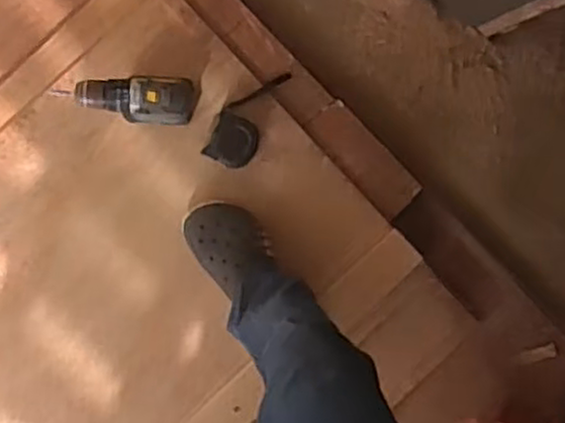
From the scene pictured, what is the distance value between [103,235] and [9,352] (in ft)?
0.824

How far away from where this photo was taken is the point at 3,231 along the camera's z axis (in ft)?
3.998

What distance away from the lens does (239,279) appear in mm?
1196

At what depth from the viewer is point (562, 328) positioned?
1.456 meters

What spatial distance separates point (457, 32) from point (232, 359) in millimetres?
698

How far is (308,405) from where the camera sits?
678 mm

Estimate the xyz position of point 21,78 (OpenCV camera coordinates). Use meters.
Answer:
(-0.441, -0.224, 1.193)

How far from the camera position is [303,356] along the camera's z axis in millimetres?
727

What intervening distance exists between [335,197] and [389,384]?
333 millimetres

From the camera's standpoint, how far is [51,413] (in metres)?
1.279

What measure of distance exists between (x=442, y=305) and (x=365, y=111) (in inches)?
14.42

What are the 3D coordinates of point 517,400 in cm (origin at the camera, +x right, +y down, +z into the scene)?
(43.4, 34.7, 144.8)

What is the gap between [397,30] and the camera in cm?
129.5

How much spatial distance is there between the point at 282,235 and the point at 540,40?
0.583 meters

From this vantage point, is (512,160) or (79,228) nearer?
(79,228)

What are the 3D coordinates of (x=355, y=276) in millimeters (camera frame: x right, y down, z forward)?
(124, 108, 1292)

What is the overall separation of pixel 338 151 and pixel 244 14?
28.5 cm

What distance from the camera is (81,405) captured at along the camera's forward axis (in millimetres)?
1286

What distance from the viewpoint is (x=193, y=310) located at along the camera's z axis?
128.3 cm
